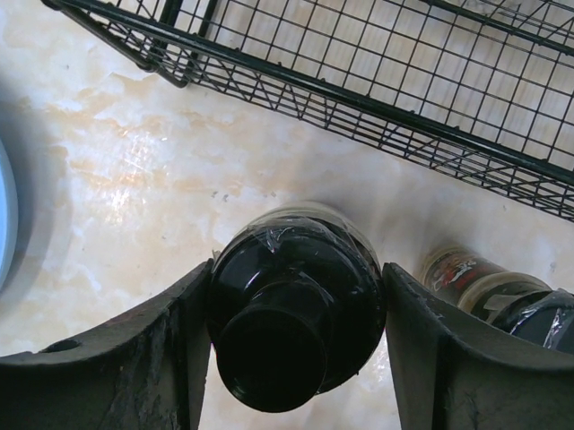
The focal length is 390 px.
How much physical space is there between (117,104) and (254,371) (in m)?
0.198

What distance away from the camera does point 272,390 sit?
9.4 cm

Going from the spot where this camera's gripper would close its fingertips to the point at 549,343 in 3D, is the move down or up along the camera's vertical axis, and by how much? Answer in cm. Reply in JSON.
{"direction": "down", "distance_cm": 1.8}

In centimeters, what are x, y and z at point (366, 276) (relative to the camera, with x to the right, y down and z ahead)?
(2.4, 1.8, 11.4)

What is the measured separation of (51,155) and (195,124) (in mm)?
91

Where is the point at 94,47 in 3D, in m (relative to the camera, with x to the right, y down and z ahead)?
(-0.114, -0.100, 0.236)

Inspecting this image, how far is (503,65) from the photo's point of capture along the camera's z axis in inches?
8.17

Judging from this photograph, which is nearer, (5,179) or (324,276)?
(324,276)

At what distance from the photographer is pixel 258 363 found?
0.093 m

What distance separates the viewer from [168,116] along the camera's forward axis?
0.762 feet

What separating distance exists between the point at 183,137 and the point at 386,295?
0.156 meters

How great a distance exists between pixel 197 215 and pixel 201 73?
0.081 metres

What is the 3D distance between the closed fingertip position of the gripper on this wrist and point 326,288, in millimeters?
39

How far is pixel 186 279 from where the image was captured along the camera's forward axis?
0.125 m

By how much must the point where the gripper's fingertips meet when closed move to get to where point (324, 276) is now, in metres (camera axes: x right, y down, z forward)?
(0.005, -0.004, -0.037)

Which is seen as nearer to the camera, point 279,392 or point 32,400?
point 32,400

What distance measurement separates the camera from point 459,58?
0.210 meters

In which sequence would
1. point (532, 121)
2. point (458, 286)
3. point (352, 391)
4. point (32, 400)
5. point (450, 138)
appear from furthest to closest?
point (352, 391) > point (532, 121) > point (458, 286) > point (450, 138) > point (32, 400)

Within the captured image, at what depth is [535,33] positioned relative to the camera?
0.670ft

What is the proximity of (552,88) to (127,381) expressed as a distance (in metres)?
0.243

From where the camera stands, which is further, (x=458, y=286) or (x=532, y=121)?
(x=532, y=121)

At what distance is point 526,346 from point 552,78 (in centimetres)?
19.6

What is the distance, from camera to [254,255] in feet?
0.380

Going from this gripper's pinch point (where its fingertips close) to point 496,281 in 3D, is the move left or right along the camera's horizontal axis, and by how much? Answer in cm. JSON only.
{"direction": "right", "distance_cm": 7.3}

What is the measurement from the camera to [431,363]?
8.6cm

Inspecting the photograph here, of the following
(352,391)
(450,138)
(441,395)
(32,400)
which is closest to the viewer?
(32,400)

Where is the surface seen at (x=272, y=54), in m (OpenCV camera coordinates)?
(-0.008, -0.092, 0.222)
